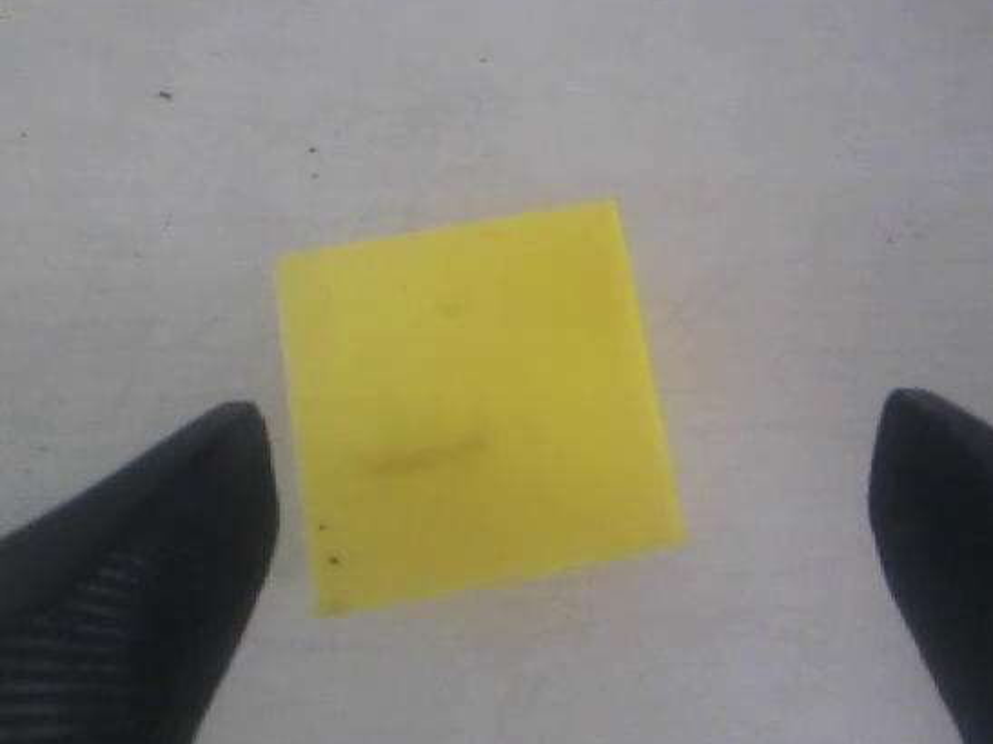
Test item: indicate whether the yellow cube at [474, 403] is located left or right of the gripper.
Left, I think.
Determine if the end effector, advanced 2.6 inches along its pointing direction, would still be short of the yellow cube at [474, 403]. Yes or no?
no
